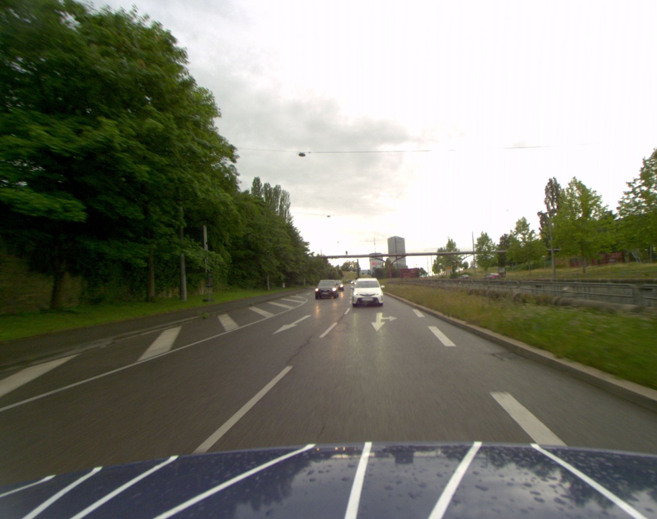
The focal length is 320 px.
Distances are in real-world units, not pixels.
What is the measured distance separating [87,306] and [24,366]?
13020 mm

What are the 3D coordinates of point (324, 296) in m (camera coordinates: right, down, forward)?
(-0.12, 3.11, 26.94)

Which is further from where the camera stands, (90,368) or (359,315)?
(359,315)

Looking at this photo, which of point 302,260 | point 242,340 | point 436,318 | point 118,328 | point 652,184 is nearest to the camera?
point 242,340

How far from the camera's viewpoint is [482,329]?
8236mm

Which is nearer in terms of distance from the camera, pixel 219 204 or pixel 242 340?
pixel 242 340

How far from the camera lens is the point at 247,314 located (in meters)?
17.6

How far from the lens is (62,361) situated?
8.04m

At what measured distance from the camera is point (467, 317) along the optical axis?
395 inches

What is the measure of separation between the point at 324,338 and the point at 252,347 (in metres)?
1.92

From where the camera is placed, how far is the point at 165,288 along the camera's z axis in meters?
26.0

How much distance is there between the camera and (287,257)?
50.1m

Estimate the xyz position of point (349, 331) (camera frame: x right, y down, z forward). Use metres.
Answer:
(0.72, 2.30, 10.21)

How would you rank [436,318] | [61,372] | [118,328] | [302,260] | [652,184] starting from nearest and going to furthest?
[61,372], [436,318], [118,328], [652,184], [302,260]

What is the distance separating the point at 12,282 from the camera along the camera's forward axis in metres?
15.1

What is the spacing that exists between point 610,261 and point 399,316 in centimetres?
6292

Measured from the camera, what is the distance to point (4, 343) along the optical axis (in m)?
9.86

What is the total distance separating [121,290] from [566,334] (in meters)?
23.1

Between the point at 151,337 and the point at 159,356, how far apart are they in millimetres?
3398

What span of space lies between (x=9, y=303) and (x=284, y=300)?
15066 millimetres

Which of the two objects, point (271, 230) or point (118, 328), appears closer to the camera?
point (118, 328)

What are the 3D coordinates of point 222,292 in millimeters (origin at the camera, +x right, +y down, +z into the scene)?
(-10616, 3542, 35090)

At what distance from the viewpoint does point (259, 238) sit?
41239 mm
